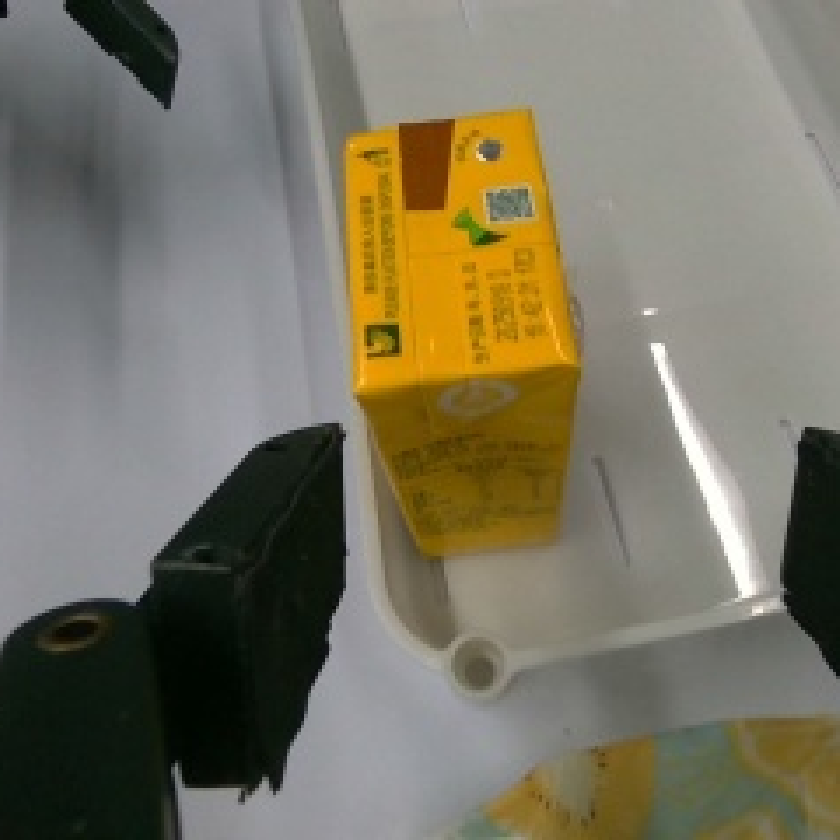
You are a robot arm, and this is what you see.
To grasp the yellow carton, the gripper must open about 1.5 inches.
